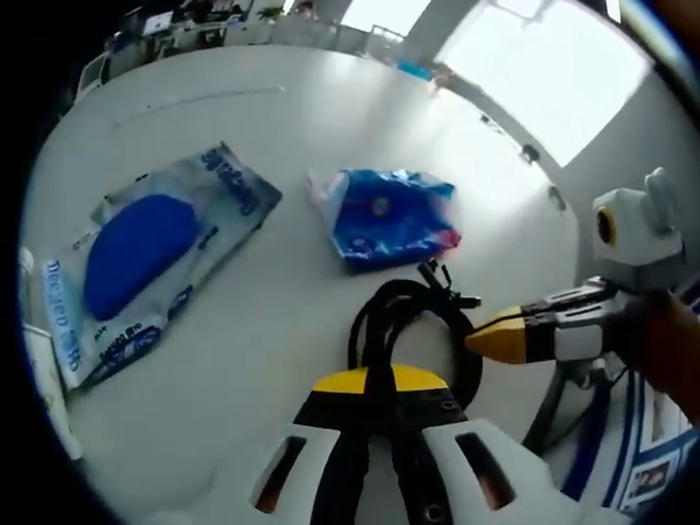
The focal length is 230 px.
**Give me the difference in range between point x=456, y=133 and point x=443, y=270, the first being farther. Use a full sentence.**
Subtracting the depth of point x=443, y=270 from that of point x=456, y=133 gives 289 mm.

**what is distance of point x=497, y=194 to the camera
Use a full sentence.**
Along the camera's viewing axis, point x=497, y=194 is 378 mm out.

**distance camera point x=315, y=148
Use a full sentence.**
The depth at point x=315, y=148 is 222 mm.

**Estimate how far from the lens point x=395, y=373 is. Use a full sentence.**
Point x=395, y=373 has a depth from the camera of 96 mm.

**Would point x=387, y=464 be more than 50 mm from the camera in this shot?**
yes

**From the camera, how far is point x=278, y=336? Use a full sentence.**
In this image, the depth of point x=278, y=336 is roughly 123 mm.

